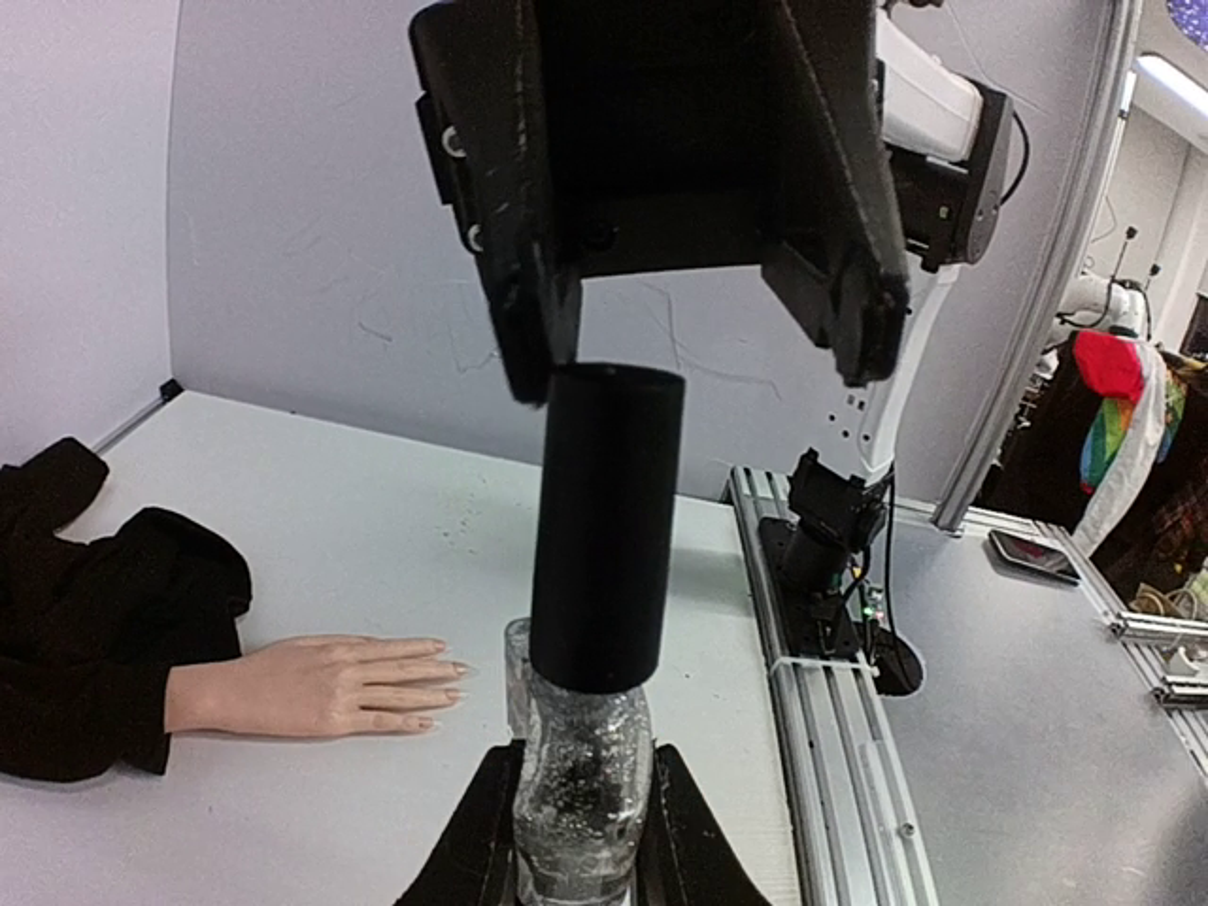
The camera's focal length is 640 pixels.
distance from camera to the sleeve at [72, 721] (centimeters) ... 28
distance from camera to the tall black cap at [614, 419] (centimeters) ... 6
